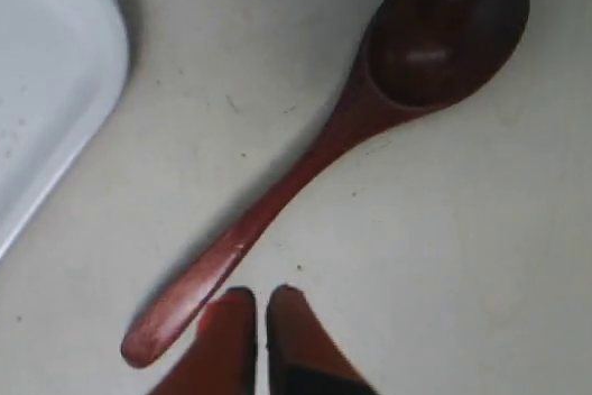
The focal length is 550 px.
gripper-frame vertical shift to the tray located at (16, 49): 1.8 inches up
the tray forward distance from tips along the tool axis: 3.5 inches
hand lateral shift for the tray: 3.3 inches to the left
